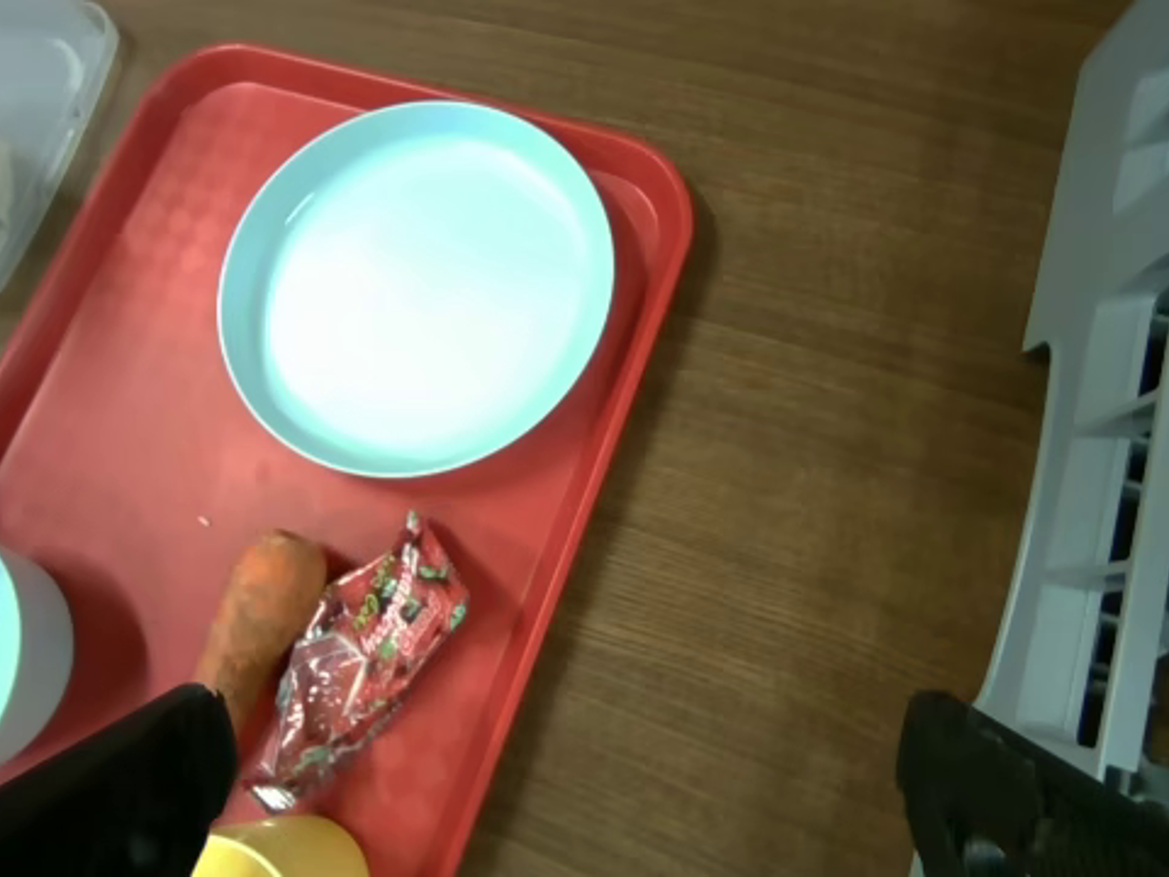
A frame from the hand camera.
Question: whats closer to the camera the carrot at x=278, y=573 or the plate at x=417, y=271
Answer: The carrot.

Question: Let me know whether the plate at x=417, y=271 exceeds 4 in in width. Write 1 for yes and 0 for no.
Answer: 1

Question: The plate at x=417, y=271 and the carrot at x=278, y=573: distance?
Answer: 0.155 m.

